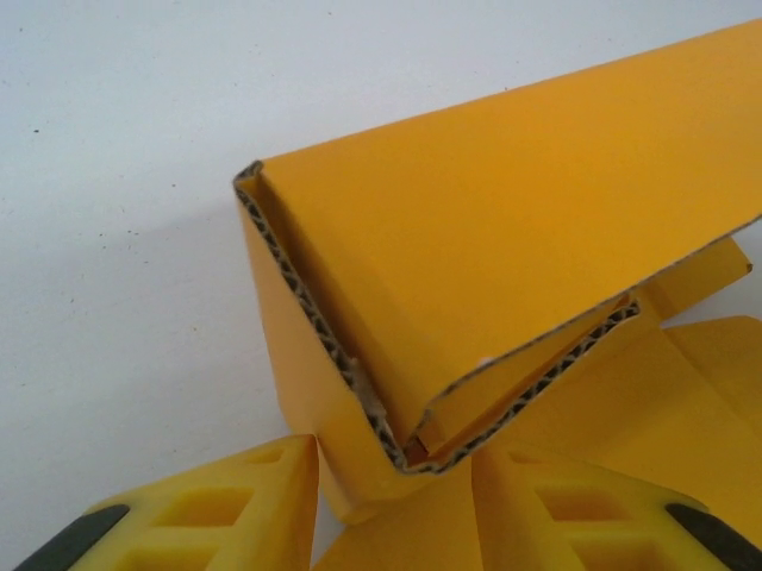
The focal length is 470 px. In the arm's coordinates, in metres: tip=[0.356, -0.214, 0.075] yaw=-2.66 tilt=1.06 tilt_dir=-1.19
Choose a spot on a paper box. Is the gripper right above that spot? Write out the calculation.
Paper box: at (454, 261)
Spot straight below the gripper: (387, 458)
Offset right in the picture ≈ 0.003 m
Offset up in the picture ≈ 0.016 m
Picture right, in the arm's axes = (cos(yaw), sin(yaw)) = (cos(-2.66), sin(-2.66)) = (-0.886, -0.463)
Picture up, in the arm's axes = (-sin(yaw), cos(yaw)) = (0.463, -0.886)
Move = offset right · picture right + offset up · picture up = 0.003 · (-0.886, -0.463) + 0.016 · (0.463, -0.886) = (0.005, -0.016) m
New position = tip + move = (0.356, -0.214) + (0.005, -0.016) = (0.361, -0.230) m
Length of the move = √(0.005² + (-0.016)²) = 0.017 m
Lined up (within 0.02 m)? 0.017 < 0.02, so yes
